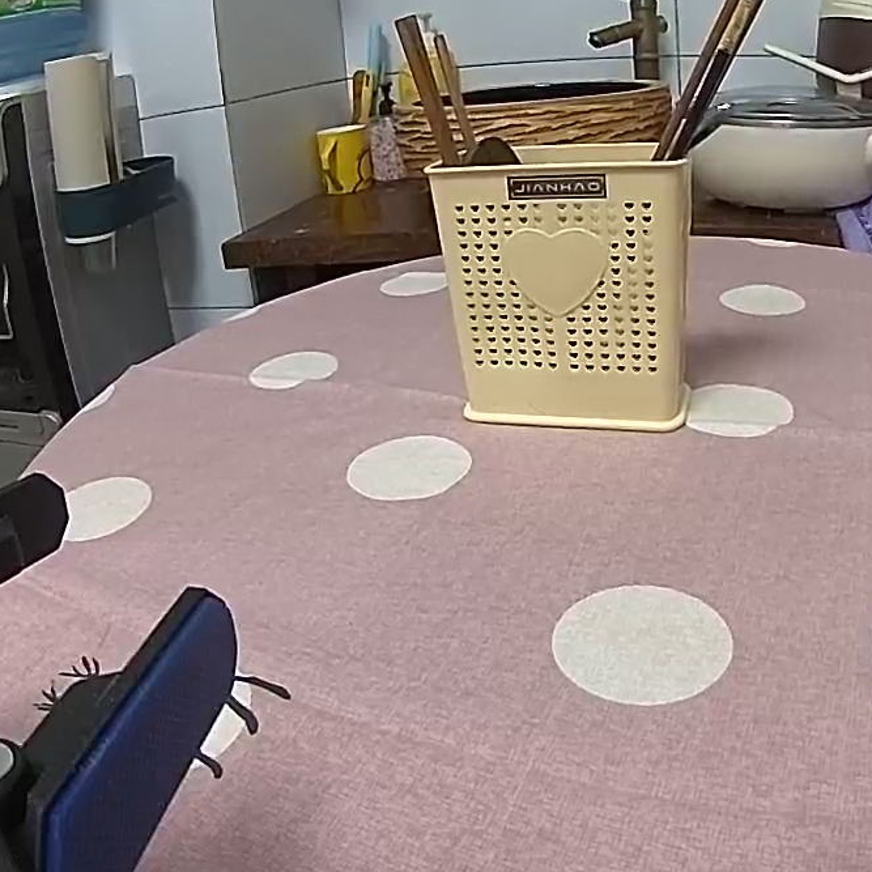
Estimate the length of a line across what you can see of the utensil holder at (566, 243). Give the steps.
Actual size ≈ 13.3 cm
Edge pixels: (449, 286), (685, 286)
Size in pixels = 685 - 449 = 236 px
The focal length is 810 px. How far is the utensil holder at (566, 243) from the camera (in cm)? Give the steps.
Distance = focal length · actual size / size in pixels = 810 · 13.3 / 236 = 45.6 cm
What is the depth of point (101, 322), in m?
0.992
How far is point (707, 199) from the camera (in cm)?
100.8
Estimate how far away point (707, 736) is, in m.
0.252
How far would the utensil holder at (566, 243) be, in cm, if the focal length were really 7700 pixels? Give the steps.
Distance = focal length · actual size / size in pixels = 7700 · 13.3 / 236 = 433.9 cm
